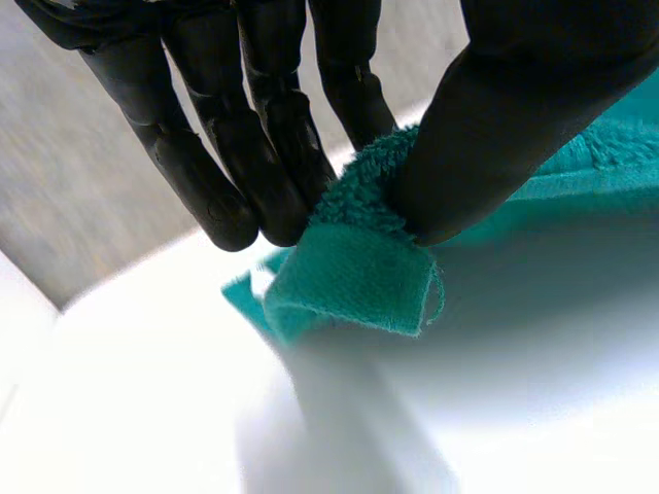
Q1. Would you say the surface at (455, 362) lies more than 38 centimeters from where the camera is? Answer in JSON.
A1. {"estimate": false}

